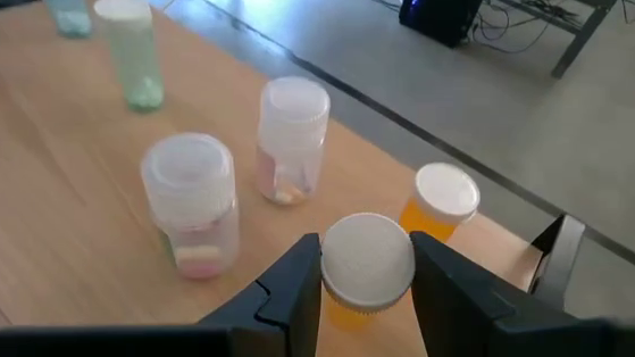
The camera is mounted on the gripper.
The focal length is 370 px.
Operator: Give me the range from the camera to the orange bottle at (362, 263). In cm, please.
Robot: 9 cm
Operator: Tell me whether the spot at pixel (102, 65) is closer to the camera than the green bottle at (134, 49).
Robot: No
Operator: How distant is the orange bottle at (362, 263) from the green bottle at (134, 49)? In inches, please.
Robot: 7 in
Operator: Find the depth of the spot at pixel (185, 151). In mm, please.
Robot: 136 mm
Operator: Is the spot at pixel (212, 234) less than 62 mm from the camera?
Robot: No
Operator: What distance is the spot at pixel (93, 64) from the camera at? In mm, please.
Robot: 260 mm
